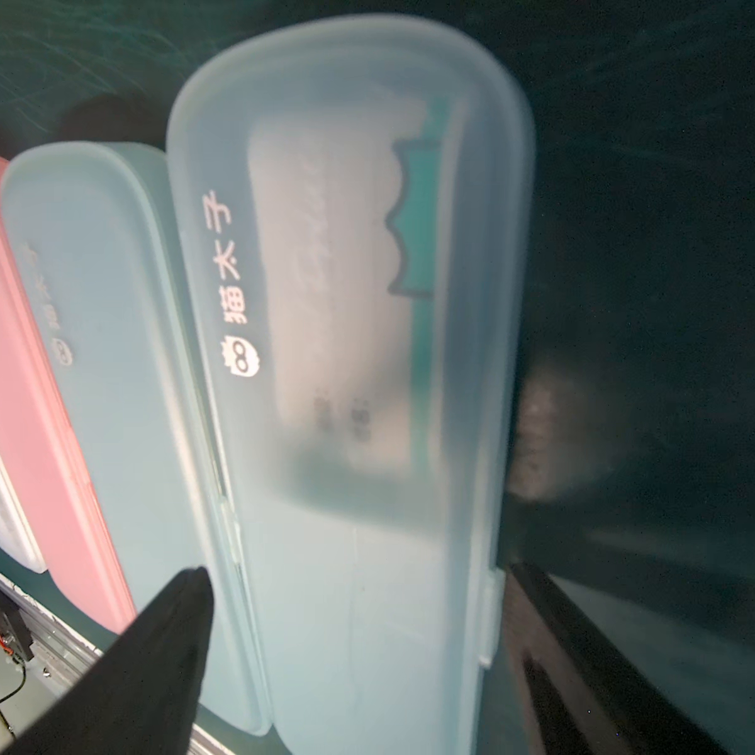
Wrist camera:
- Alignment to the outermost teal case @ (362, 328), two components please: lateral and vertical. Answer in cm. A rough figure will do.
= 0 left / 6 up
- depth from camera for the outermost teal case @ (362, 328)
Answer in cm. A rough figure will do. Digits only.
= 8
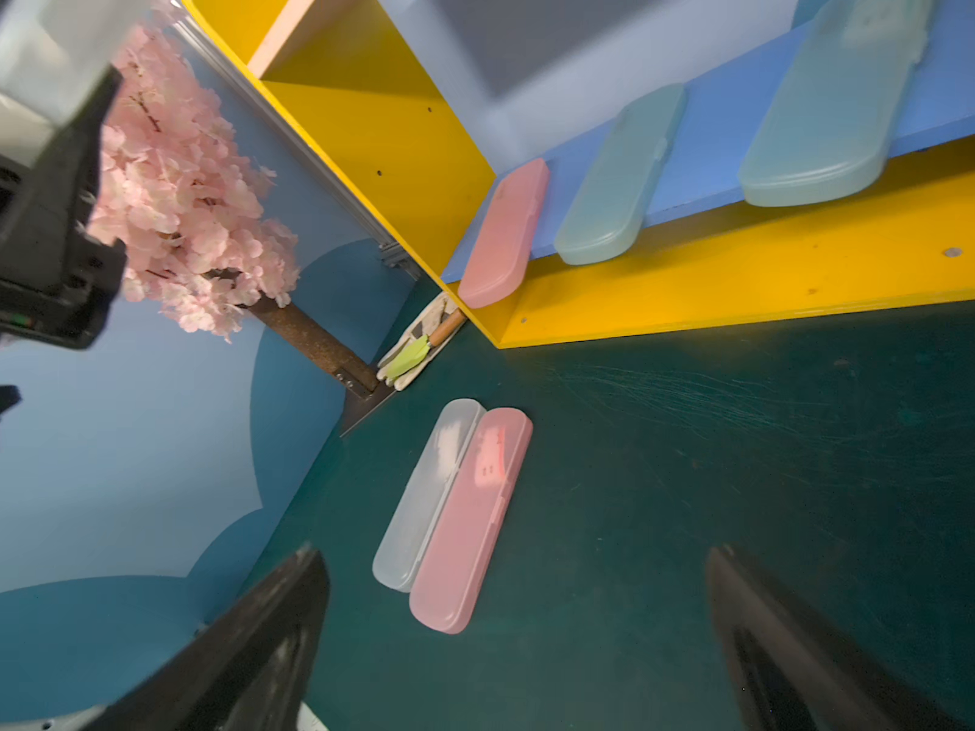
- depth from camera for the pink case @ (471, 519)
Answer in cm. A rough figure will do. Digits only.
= 44
